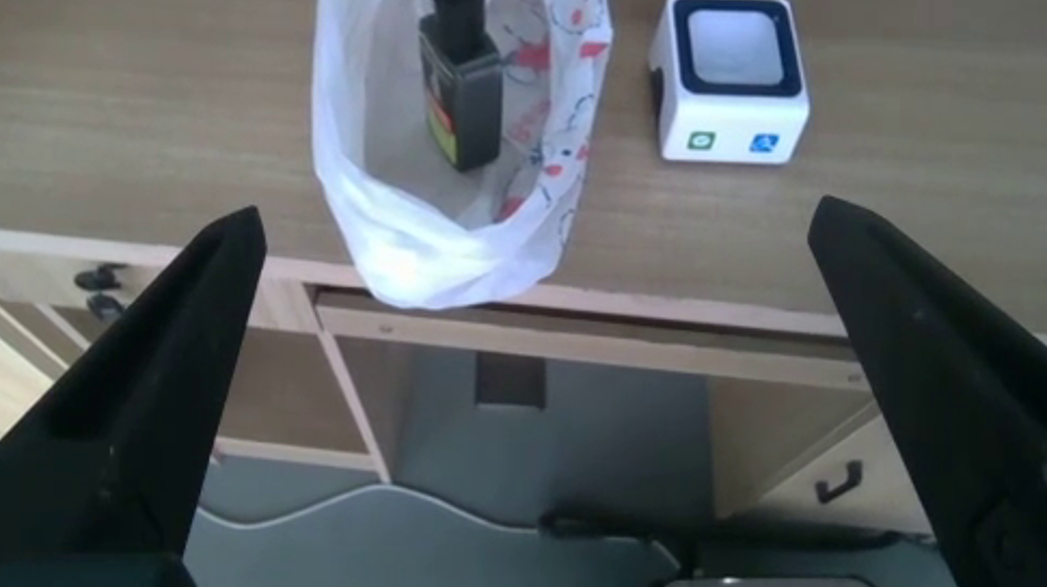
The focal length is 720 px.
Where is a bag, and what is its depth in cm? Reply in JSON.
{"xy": [404, 223], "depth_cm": 40.3}
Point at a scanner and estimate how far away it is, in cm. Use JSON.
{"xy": [732, 76], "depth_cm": 50.3}
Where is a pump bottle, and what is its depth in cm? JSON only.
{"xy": [458, 72], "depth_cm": 44.9}
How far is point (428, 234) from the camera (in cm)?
40.3
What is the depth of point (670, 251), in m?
0.493
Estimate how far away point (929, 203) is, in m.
0.517
